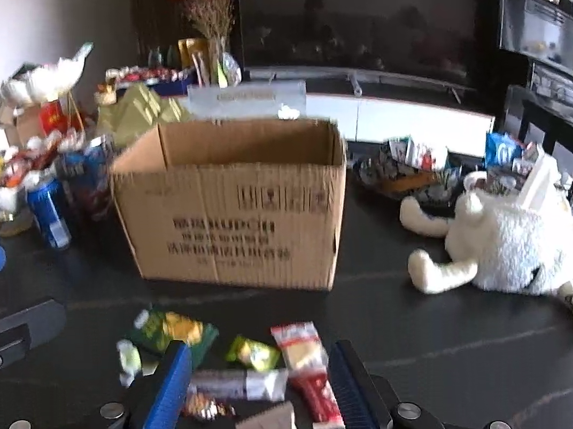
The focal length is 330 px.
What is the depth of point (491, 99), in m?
1.171
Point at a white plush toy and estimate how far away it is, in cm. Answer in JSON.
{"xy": [506, 238], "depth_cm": 30.0}
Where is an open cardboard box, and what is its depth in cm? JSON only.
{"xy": [232, 205], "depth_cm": 30.3}
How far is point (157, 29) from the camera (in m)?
1.450
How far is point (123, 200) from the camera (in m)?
0.316
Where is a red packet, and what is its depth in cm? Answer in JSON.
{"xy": [320, 397], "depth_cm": 25.1}
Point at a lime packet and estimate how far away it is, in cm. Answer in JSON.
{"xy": [253, 352], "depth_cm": 29.8}
